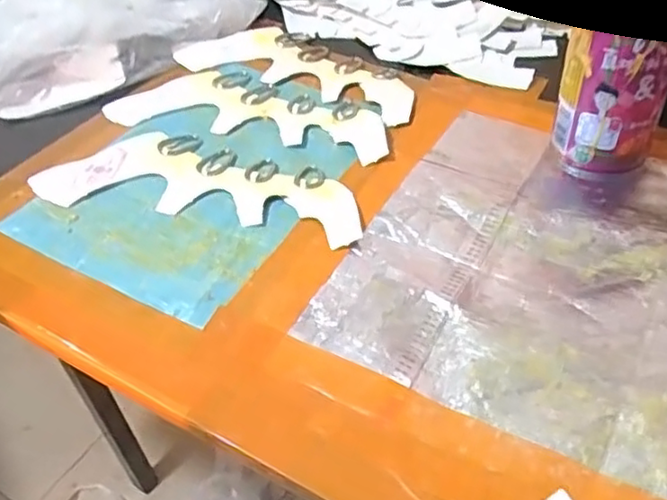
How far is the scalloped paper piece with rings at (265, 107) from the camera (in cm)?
50.7
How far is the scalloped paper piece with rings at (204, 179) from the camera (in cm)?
44.6
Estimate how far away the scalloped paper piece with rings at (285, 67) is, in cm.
54.7
